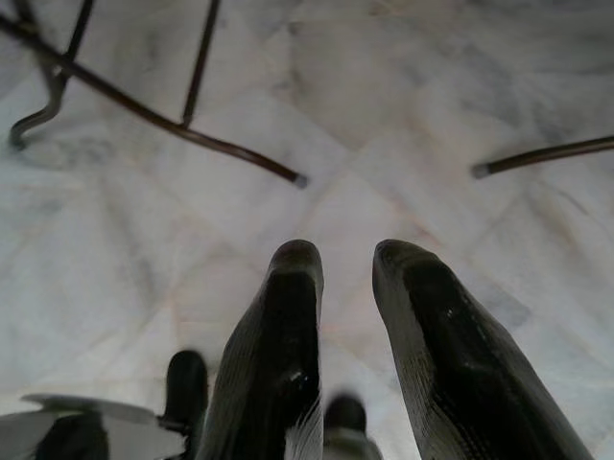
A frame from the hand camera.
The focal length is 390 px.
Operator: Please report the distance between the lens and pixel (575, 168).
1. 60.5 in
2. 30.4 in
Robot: 2
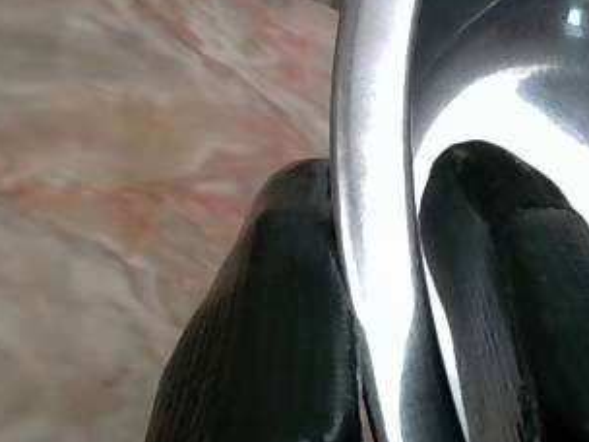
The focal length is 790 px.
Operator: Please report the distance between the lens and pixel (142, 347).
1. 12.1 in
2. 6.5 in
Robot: 1
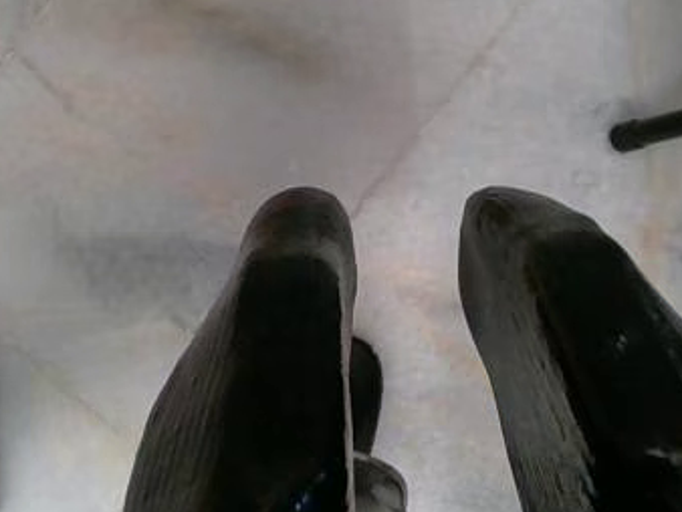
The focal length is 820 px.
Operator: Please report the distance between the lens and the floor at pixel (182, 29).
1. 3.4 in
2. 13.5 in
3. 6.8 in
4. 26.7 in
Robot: 4
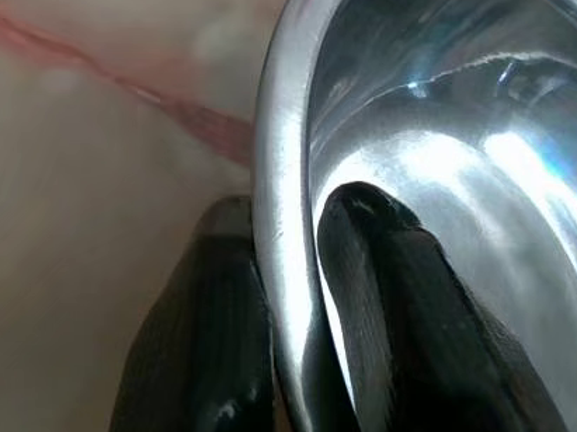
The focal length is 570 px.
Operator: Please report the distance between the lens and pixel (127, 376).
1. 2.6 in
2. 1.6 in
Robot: 1
